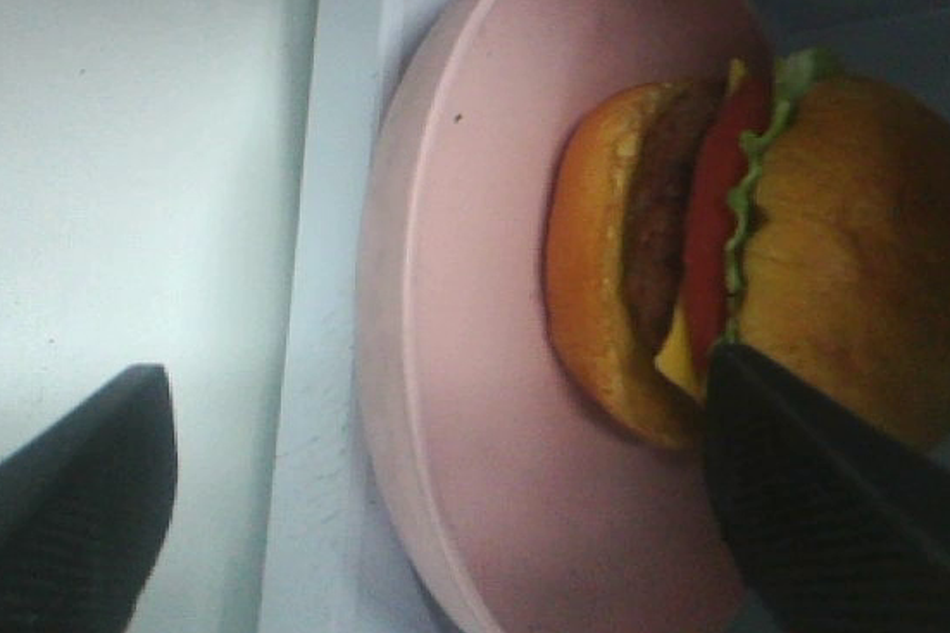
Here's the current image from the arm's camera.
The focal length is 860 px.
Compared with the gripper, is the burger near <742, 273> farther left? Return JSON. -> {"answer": false}
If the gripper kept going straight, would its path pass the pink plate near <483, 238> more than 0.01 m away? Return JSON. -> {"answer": true}
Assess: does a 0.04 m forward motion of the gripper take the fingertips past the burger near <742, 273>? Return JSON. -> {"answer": false}
